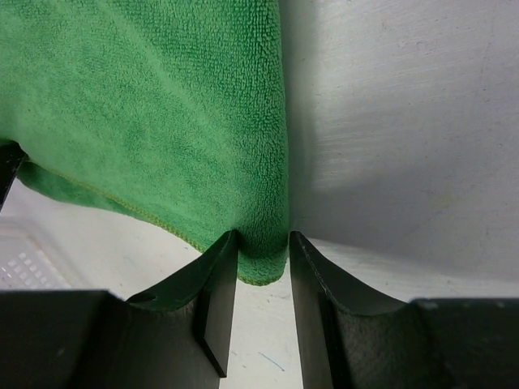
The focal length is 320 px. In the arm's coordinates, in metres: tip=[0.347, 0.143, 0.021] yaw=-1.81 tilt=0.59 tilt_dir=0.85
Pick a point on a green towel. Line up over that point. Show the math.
Green towel: at (143, 105)
Going straight down, the gripper lands at: (263, 237)
Gap right in the image ≈ -0.069 m
Gap up in the image ≈ 0.050 m
Image right, in the arm's axes = (cos(yaw), sin(yaw)) = (cos(-1.81), sin(-1.81)) = (-0.237, -0.972)
Image up, in the arm's axes = (-sin(yaw), cos(yaw)) = (0.972, -0.237)
Move = gap right × image right + gap up × image up = -0.069 × (-0.237, -0.972) + 0.050 × (0.972, -0.237) = (0.065, 0.055) m
Goal = tip + move = (0.347, 0.143) + (0.065, 0.055) = (0.412, 0.198) m
Distance to move = √(0.065² + 0.055²) = 0.085 m
Lined up already (within 0.02 m)? 0.085 ≥ 0.02, so no
